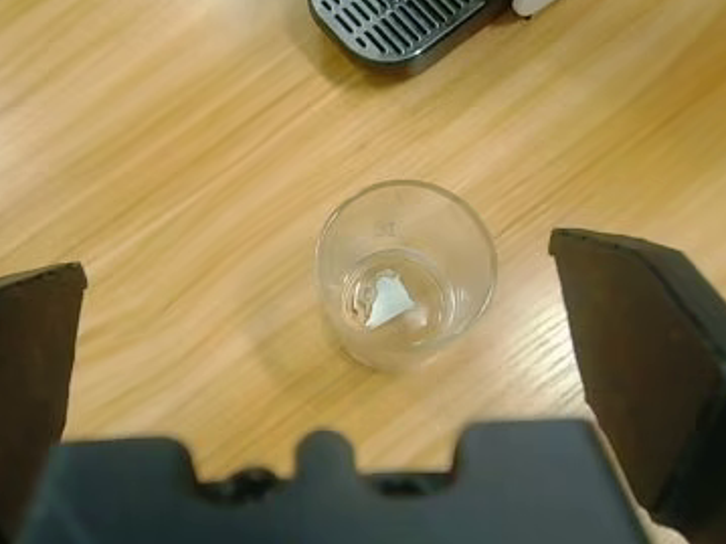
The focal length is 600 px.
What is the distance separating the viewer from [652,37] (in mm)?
364

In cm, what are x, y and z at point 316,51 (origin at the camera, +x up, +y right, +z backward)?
(13.0, -2.8, -36.2)

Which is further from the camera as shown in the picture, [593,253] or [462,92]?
[462,92]

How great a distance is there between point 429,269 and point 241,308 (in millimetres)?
103

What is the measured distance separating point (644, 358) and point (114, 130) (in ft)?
1.08

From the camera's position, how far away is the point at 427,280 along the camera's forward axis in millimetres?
322

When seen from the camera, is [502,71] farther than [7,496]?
Yes

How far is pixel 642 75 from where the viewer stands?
14.07 inches

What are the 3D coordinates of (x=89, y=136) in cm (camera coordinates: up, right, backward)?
(7.9, -16.0, -34.7)

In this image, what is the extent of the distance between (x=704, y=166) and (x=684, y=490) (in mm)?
305

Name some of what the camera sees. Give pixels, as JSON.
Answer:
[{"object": "clear glass tumbler", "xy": [405, 276]}]

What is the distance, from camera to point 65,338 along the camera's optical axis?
0.11 metres

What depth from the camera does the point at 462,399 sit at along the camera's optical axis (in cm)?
30.6

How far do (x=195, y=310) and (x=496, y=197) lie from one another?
0.17m

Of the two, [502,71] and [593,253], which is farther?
[502,71]

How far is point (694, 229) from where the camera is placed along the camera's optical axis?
1.089 ft

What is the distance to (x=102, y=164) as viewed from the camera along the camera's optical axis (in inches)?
13.45

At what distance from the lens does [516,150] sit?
34.5 cm
